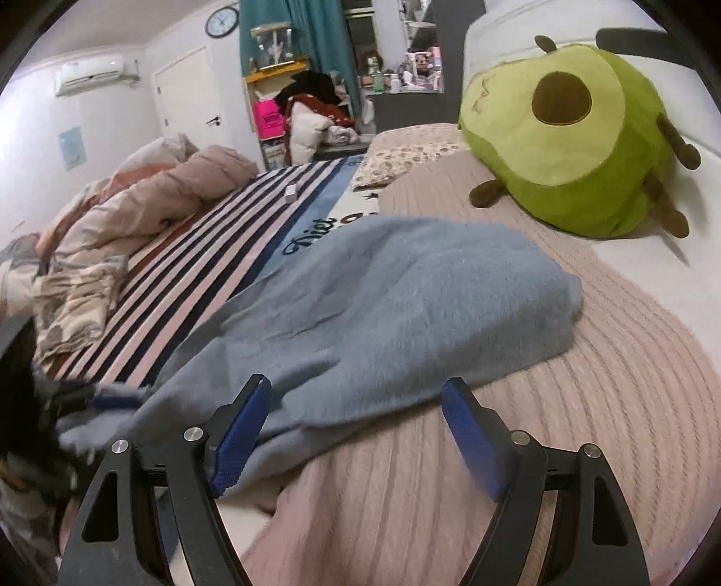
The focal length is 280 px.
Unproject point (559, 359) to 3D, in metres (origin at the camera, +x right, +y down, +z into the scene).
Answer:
(0.119, 0.031, 0.126)

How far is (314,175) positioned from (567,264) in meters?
0.887

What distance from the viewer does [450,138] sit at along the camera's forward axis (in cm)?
72.9

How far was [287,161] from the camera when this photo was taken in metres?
1.836

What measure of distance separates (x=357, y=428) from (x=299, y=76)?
2209 mm

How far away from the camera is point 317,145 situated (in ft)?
5.317

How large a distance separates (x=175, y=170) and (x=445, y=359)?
970 mm

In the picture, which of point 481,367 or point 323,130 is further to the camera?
point 323,130

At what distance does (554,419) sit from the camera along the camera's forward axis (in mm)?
101

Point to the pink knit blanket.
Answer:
[609, 361]

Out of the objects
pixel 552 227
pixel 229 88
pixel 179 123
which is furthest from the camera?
pixel 179 123

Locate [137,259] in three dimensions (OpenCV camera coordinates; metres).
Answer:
(-0.633, -0.137, 0.621)

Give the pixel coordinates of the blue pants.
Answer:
[397, 307]

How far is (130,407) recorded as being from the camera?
0.187 meters

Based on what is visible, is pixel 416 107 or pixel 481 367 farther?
pixel 416 107

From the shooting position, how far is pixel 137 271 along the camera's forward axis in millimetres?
563

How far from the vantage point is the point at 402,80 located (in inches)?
39.45

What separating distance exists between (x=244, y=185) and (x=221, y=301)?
76.4cm

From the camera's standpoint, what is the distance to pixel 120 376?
291 millimetres
